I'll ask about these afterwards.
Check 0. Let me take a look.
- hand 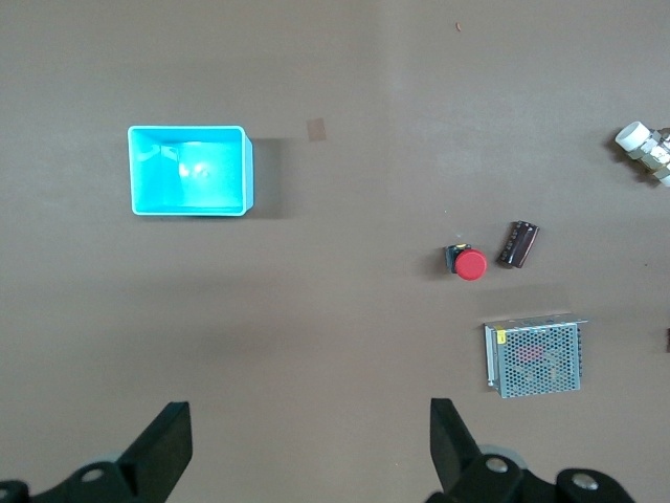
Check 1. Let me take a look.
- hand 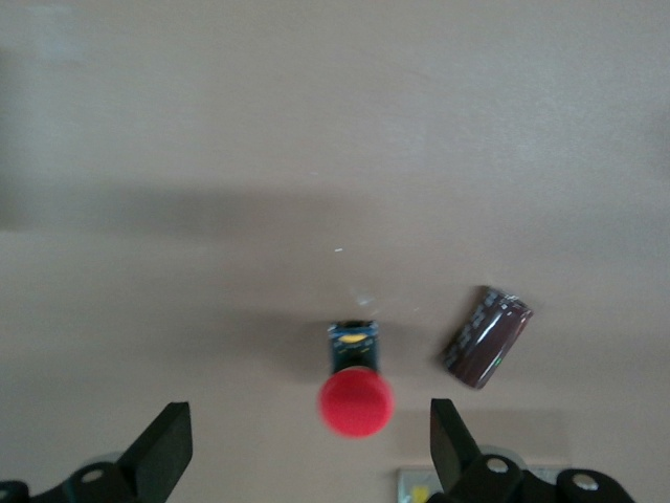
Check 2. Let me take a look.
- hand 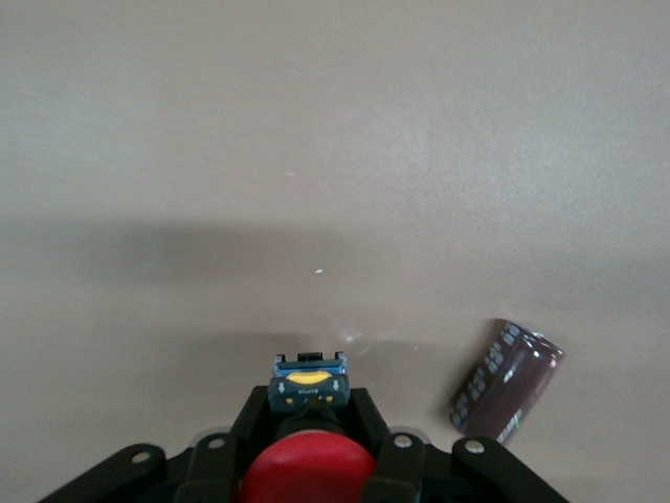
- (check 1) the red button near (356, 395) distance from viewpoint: 20.4 centimeters.
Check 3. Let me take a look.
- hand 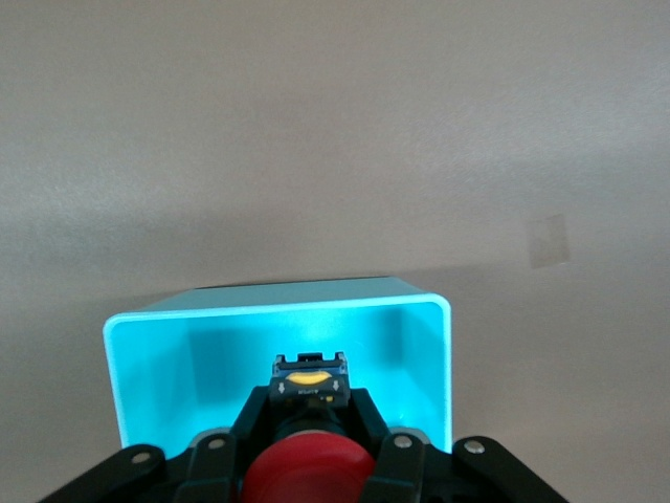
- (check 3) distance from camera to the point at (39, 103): 21.3 centimeters.
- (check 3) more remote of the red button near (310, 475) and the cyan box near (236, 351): The cyan box.
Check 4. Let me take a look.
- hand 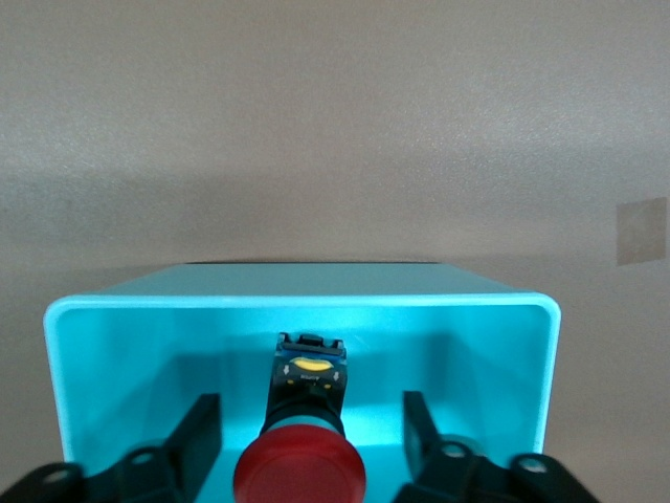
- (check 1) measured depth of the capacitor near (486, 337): 25.1 centimeters.
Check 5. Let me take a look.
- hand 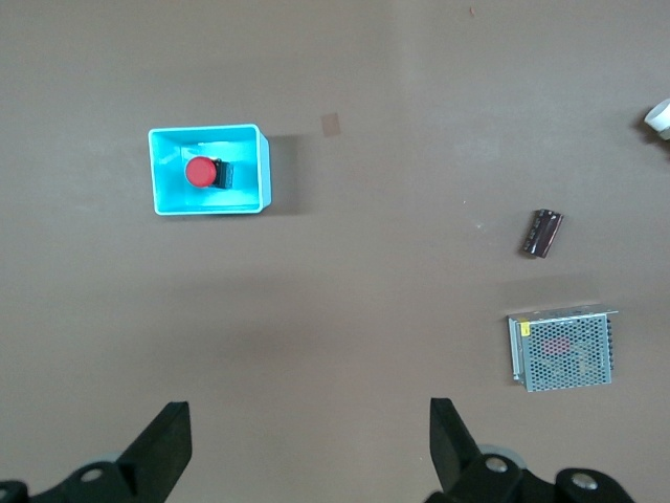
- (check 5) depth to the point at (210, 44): 55.4 centimeters.
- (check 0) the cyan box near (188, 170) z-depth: 56.5 centimeters.
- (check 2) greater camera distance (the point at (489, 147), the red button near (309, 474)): The point at (489, 147).
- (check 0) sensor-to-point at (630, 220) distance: 55.8 centimeters.
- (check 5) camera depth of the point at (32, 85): 58.4 centimeters.
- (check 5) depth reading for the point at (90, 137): 58.8 centimeters.
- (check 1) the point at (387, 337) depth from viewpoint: 27.4 centimeters.
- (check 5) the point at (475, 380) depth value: 58.4 centimeters.
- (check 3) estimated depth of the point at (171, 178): 22.2 centimeters.
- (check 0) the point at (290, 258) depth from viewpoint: 57.7 centimeters.
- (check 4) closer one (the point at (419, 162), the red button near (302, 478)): The red button near (302, 478).
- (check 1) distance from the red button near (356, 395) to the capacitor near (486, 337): 9.7 centimeters.
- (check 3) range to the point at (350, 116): 22.2 centimeters.
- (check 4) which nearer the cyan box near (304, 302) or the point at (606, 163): The cyan box near (304, 302).
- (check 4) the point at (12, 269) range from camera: 17.0 centimeters.
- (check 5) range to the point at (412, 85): 53.6 centimeters.
